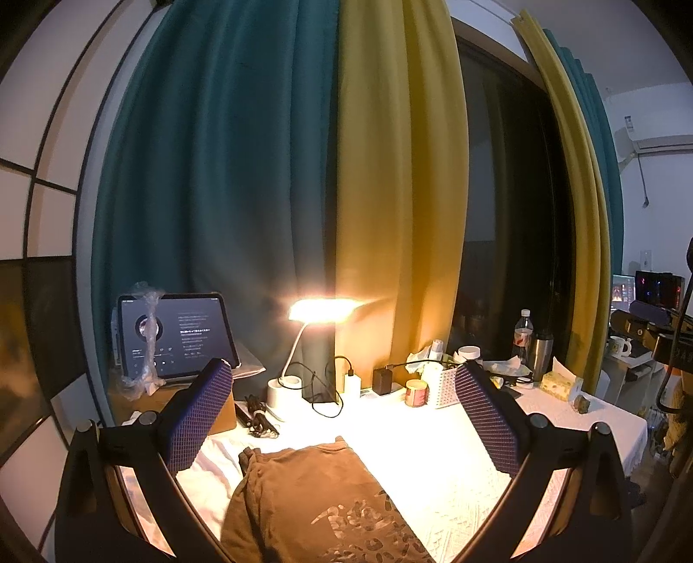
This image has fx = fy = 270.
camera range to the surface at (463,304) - 41.7 in
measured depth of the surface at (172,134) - 17.2 in
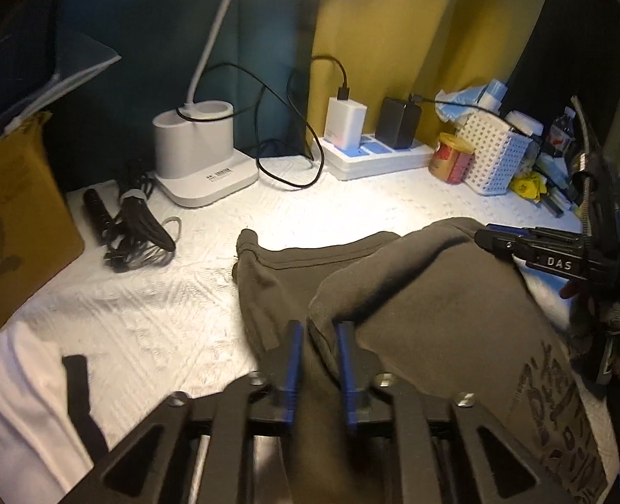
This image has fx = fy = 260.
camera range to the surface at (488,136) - 11.1 in
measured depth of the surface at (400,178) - 12.5 in
